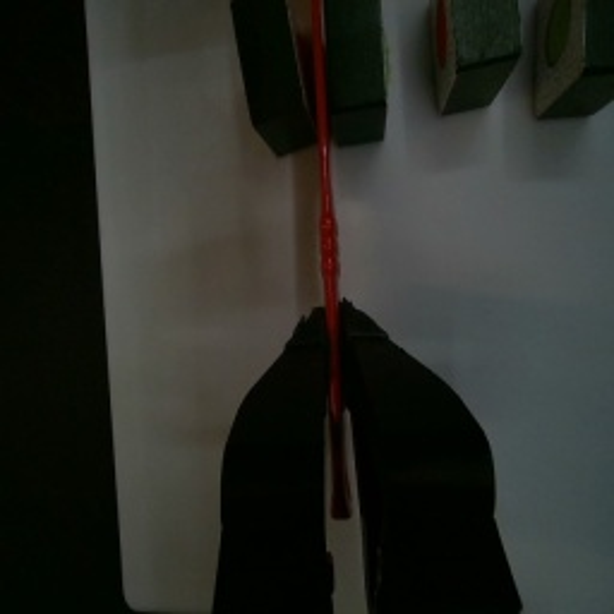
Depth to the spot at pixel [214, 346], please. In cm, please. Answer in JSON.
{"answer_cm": 18.0}
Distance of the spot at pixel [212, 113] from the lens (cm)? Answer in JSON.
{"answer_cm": 17.9}
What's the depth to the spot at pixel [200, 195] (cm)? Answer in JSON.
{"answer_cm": 18.1}
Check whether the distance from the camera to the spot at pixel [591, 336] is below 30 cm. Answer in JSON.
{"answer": true}
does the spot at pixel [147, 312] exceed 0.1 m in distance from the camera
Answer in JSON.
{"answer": true}
